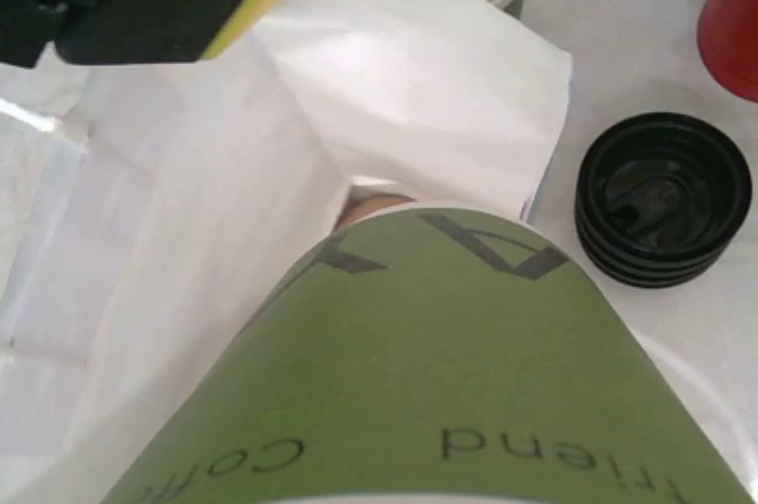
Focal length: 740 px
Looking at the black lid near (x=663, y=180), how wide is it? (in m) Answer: 0.087 m
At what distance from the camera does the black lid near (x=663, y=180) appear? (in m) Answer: 0.409 m
